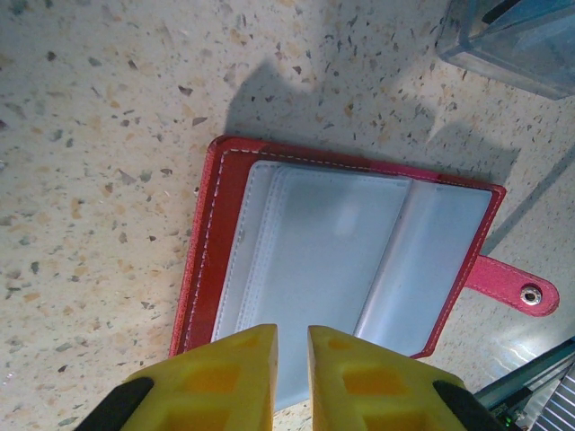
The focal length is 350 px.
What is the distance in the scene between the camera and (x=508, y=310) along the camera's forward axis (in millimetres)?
282

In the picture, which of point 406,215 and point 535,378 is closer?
point 406,215

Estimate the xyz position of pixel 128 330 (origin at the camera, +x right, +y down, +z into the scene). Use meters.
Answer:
(-0.045, 0.033, 0.098)

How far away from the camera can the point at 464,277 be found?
0.611 ft

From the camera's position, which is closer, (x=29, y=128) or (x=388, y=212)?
(x=29, y=128)

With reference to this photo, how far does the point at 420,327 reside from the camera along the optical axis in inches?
7.06

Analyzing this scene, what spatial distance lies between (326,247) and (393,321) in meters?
0.070

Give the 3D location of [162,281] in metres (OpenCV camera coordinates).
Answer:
(-0.035, 0.019, 0.097)

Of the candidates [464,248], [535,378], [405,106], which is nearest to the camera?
[405,106]

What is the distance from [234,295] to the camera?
101 mm

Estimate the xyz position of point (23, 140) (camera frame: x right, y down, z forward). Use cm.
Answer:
(-5.2, -1.5, 6.8)

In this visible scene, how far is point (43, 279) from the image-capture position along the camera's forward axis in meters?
0.080

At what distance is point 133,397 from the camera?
5.8 cm

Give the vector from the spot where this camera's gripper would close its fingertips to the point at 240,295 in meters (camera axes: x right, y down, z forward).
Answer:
(-0.015, -0.011, 0.009)

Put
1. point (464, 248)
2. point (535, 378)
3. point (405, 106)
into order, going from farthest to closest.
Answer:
1. point (535, 378)
2. point (464, 248)
3. point (405, 106)

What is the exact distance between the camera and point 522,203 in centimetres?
21.0

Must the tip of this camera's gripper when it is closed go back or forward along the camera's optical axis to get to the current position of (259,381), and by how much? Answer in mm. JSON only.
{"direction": "back", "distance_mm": 30}

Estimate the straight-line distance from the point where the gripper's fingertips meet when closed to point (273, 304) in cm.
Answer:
1.9

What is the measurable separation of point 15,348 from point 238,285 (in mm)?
55

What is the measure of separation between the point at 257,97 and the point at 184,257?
0.157 ft

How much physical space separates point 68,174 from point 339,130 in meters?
0.074

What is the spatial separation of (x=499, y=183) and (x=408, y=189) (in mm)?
90

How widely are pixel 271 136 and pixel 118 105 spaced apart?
0.039 metres

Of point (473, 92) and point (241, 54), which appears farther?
point (473, 92)

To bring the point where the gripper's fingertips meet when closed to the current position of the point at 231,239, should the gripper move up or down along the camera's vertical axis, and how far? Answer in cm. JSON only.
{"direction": "up", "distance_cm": 2.8}

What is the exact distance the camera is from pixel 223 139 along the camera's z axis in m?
0.084

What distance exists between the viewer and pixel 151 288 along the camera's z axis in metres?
0.096
